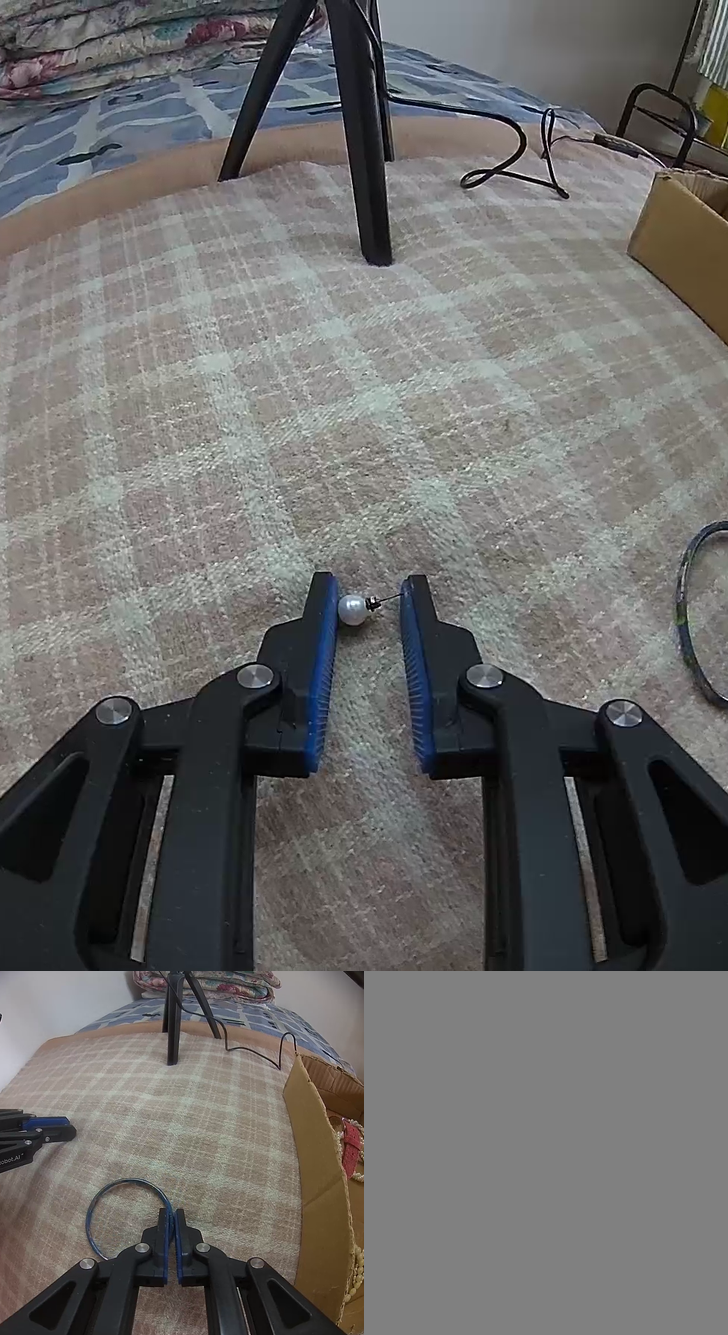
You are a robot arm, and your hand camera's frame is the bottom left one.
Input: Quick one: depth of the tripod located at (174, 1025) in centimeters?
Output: About 20.8 cm.
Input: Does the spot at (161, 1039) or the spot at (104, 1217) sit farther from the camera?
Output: Farther: the spot at (161, 1039)
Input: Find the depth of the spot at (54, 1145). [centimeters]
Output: It's roughly 16.4 cm from the lens.
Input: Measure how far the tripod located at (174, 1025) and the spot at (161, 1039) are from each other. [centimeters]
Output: It's about 8.2 cm.
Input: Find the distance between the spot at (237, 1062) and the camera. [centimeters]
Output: Estimated at 23.1 cm.
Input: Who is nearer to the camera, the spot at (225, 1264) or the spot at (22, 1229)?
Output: The spot at (225, 1264) is closest.
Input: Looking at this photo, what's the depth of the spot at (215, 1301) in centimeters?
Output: Looks like 4.4 cm.
